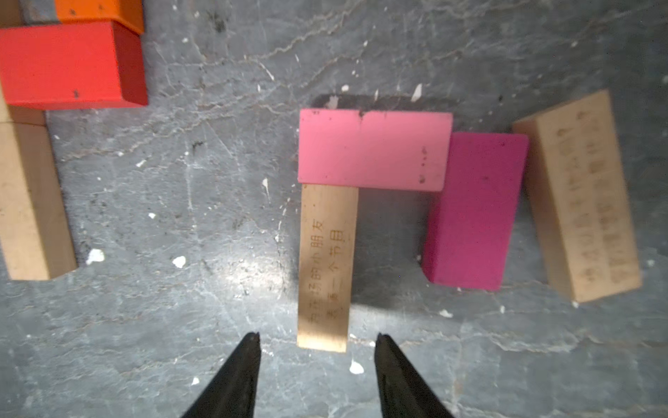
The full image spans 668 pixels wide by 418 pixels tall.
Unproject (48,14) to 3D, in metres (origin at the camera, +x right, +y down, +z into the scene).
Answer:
(-0.138, -0.088, 0.106)

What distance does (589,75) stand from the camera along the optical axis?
0.339 ft

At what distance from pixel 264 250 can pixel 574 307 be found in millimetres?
154

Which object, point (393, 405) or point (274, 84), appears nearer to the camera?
point (393, 405)

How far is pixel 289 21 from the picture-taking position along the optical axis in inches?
4.07

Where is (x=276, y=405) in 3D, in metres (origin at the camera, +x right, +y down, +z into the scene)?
(-0.034, 0.109, 0.139)

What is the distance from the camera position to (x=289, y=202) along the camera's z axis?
0.385 feet

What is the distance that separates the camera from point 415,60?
104 millimetres

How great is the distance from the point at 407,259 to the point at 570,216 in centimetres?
6.4

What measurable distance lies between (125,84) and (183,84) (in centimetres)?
2.3

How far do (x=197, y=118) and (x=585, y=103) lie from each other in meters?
0.160

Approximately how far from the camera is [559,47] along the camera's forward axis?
102mm

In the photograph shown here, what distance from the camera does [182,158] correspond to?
11.6 centimetres

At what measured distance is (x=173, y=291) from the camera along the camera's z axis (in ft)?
0.423

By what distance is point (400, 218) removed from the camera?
0.116 metres

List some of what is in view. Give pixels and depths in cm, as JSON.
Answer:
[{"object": "loose tan block", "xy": [580, 195], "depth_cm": 9.8}, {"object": "magenta block", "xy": [474, 210], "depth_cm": 10.0}, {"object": "light pink block", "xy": [374, 150], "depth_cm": 9.7}, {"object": "tan stem", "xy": [323, 269], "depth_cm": 10.8}]

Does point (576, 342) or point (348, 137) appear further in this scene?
point (576, 342)

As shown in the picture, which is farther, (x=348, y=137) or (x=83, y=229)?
(x=83, y=229)
